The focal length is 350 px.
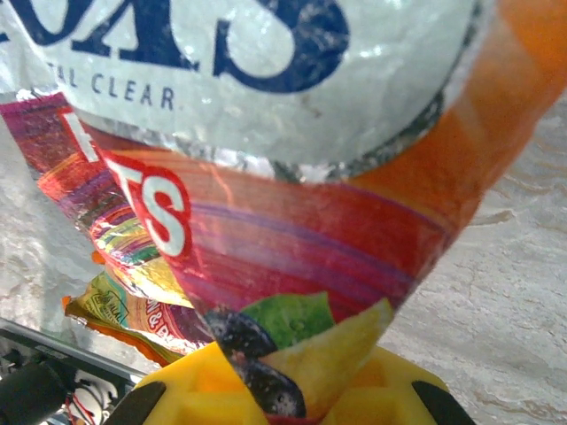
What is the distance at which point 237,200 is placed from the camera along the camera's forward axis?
4.8cm

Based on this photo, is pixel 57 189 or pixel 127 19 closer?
pixel 127 19

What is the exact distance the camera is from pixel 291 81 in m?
0.043

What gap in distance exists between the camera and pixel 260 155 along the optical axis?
0.046m

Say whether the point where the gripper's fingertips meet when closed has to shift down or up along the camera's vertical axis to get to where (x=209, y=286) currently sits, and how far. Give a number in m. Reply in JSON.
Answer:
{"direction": "up", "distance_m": 0.024}

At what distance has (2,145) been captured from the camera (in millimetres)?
328

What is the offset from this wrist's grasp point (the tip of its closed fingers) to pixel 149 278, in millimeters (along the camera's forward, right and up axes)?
(1, -38, 18)

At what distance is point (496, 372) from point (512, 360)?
0.040ft

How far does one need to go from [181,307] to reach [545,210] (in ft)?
0.598

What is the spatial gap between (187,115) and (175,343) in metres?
0.087

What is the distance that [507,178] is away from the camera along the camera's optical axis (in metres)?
0.179

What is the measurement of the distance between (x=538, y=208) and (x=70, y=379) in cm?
44.9

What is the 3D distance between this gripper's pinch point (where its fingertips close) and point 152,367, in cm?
28.4

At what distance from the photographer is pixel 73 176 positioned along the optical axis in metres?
0.080

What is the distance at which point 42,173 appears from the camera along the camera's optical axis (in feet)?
0.264

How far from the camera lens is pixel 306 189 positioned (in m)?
0.046

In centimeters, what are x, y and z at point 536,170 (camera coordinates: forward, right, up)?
(17.3, 12.7, 2.2)

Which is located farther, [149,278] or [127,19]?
[149,278]

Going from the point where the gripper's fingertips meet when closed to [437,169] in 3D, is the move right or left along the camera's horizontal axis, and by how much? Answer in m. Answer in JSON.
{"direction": "right", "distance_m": 0.020}

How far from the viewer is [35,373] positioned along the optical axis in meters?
0.361

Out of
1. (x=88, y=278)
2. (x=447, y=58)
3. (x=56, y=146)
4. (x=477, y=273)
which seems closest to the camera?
(x=447, y=58)

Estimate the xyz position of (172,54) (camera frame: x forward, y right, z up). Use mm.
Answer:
(45, -15, 21)

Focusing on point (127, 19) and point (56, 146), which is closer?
point (127, 19)

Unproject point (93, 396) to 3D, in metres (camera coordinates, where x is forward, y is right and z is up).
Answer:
(0.362, -0.202, -0.194)

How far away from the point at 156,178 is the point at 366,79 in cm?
3.3

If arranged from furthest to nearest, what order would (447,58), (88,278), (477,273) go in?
(88,278), (477,273), (447,58)

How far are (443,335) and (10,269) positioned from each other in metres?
0.432
